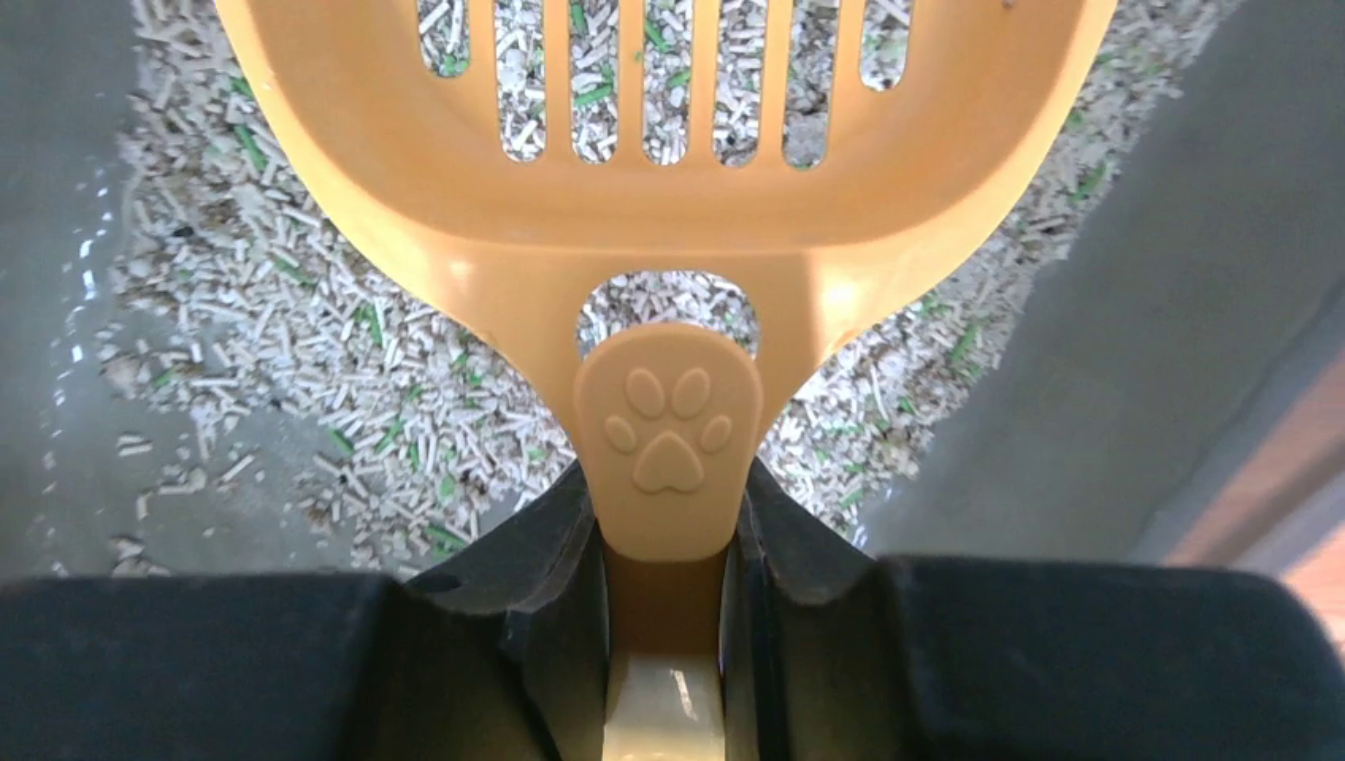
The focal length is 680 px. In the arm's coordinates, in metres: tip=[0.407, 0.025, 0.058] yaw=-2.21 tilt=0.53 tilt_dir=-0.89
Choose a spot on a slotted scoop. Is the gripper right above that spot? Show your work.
Slotted scoop: at (666, 191)
Going straight down, the gripper lands at: (638, 458)
Offset right in the image ≈ 0.003 m
Offset up in the image ≈ 0.060 m
Image right, in the arm's axes = (cos(yaw), sin(yaw)) = (cos(-2.21), sin(-2.21)) = (-0.597, -0.803)
Image up, in the arm's axes = (-sin(yaw), cos(yaw)) = (0.803, -0.597)
Move = offset right × image right + offset up × image up = 0.003 × (-0.597, -0.803) + 0.060 × (0.803, -0.597) = (0.046, -0.038) m
Target = tip + move = (0.407, 0.025) + (0.046, -0.038) = (0.453, -0.013) m
Distance to move = √(0.046² + (-0.038)²) = 0.060 m
Lined up (within 0.02 m)? 0.060 ≥ 0.02, so no
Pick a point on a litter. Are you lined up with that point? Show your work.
Litter: at (318, 351)
Going straight down, the gripper lands at: (638, 458)
Offset right in the image ≈ -0.075 m
Offset up in the image ≈ 0.018 m
Image right, in the arm's axes = (cos(yaw), sin(yaw)) = (cos(-2.21), sin(-2.21)) = (-0.597, -0.803)
Image up, in the arm's axes = (-sin(yaw), cos(yaw)) = (0.803, -0.597)
Move = offset right × image right + offset up × image up = -0.075 × (-0.597, -0.803) + 0.018 × (0.803, -0.597) = (0.059, 0.049) m
Target = tip + move = (0.407, 0.025) + (0.059, 0.049) = (0.466, 0.074) m
Distance to move = √(0.059² + 0.049²) = 0.077 m
Lined up (within 0.02 m)? 0.077 ≥ 0.02, so no
